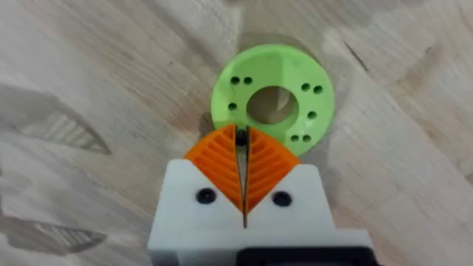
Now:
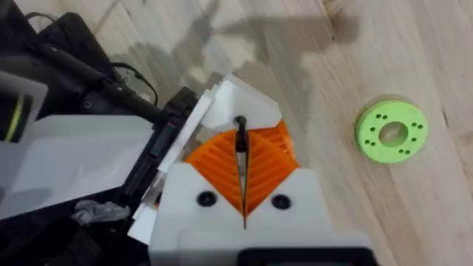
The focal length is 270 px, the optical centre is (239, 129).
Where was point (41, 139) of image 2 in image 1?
out of view
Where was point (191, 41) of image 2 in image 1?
out of view
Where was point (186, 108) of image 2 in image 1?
moved
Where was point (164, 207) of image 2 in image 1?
on the gripper
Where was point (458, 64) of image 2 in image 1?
out of view
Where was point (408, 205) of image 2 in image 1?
[358, 211]
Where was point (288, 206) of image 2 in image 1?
on the gripper
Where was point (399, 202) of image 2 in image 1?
[343, 211]
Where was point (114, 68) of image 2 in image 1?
out of view
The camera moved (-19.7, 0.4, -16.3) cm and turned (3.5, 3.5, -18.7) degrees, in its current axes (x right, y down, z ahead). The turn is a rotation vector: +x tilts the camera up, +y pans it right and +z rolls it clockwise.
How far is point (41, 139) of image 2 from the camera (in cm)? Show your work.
In image 1: out of view, so can't triangulate
Estimated depth ≈ 12.5 cm
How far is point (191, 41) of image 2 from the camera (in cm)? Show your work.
In image 1: out of view, so can't triangulate
Estimated depth ≈ 36.3 cm
